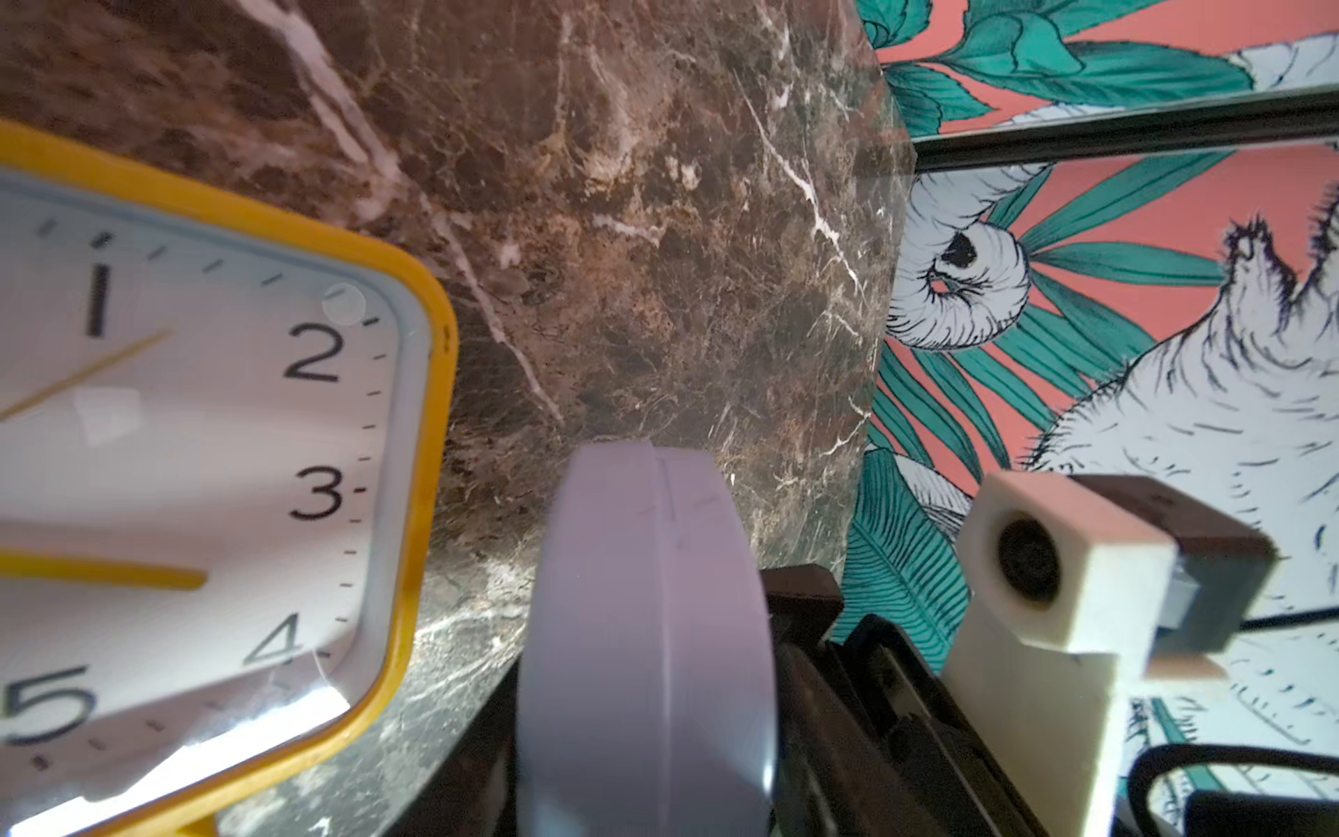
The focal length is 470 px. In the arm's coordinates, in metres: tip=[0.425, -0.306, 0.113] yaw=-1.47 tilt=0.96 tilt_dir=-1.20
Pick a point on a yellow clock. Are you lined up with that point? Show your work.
Yellow clock: at (230, 347)
Spot straight below the gripper: (657, 671)
Error right in the image ≈ -0.043 m
Error up in the image ≈ 0.062 m
Image right, in the arm's axes = (cos(yaw), sin(yaw)) = (cos(-1.47), sin(-1.47)) = (0.101, -0.995)
Image up, in the arm's axes = (-sin(yaw), cos(yaw)) = (0.995, 0.101)
Move = error right × image right + error up × image up = -0.043 × (0.101, -0.995) + 0.062 × (0.995, 0.101) = (0.057, 0.049) m
New position = tip + move = (0.425, -0.306) + (0.057, 0.049) = (0.482, -0.257) m
Distance to move = √(0.057² + 0.049²) = 0.075 m
Lined up (within 0.02 m)? 0.075 ≥ 0.02, so no
